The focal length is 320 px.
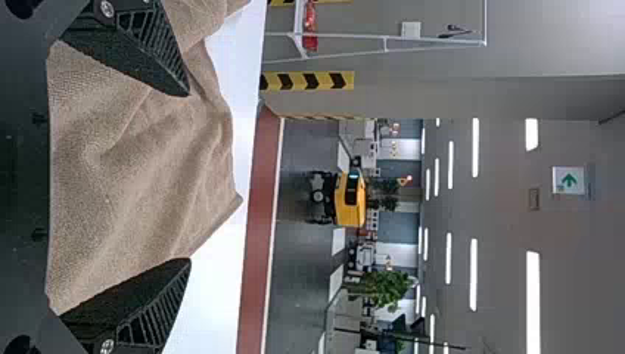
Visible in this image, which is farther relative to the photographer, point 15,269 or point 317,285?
point 317,285

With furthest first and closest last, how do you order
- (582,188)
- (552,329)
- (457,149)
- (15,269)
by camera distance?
(457,149) → (552,329) → (582,188) → (15,269)

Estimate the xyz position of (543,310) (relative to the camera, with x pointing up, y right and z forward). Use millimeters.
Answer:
(-1387, 2321, 3258)

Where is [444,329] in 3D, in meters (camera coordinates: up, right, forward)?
(-3.901, 3.218, 8.048)

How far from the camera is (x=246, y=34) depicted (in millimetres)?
556

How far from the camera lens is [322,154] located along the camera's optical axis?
518.0 centimetres

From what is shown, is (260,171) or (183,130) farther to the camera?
(260,171)

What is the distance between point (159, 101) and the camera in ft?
1.140

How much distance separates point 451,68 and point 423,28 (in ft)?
1.119

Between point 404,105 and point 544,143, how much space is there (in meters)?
1.984

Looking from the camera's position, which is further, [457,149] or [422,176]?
[422,176]

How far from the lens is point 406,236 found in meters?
11.644

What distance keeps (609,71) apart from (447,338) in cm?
746.6

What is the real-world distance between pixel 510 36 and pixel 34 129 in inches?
96.61

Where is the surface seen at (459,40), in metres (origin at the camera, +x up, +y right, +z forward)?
(0.791, 0.831, 1.864)

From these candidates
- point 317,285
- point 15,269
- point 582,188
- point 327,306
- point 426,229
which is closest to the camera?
point 15,269

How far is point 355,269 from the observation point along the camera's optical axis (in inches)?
361.31

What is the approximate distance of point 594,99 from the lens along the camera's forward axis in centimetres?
214.4

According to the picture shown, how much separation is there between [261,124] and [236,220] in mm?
2279

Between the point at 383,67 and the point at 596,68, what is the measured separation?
1220 mm

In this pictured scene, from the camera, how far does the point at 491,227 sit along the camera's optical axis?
16.407 feet

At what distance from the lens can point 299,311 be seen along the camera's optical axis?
4.201 meters

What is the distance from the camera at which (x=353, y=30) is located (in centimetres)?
224.2
